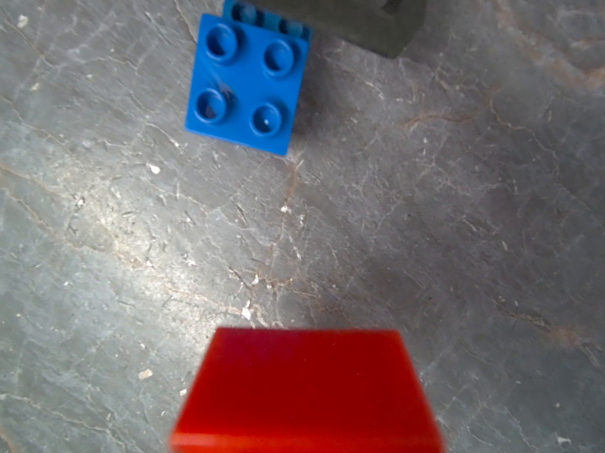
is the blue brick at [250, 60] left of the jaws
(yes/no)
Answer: Yes.
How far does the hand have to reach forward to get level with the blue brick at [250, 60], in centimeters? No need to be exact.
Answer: Roughly 3 cm ahead of the tips.
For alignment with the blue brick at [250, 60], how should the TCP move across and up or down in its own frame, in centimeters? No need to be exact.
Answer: You'd move 2 cm to the left and 9 cm up.
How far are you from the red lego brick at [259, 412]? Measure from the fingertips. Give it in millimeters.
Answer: I estimate 38 mm.
